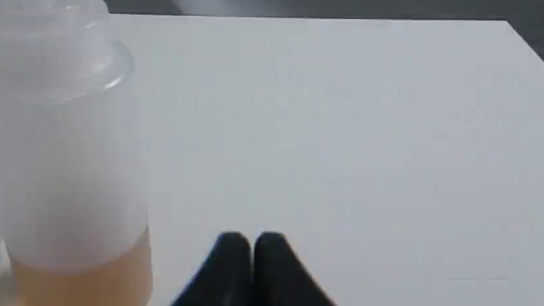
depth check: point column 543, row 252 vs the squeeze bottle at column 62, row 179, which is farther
Point column 543, row 252
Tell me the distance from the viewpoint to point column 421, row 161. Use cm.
47cm
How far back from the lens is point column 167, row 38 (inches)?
24in
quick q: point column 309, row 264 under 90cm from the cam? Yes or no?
Yes
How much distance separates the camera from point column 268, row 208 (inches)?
16in
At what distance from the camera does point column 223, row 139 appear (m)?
0.47m
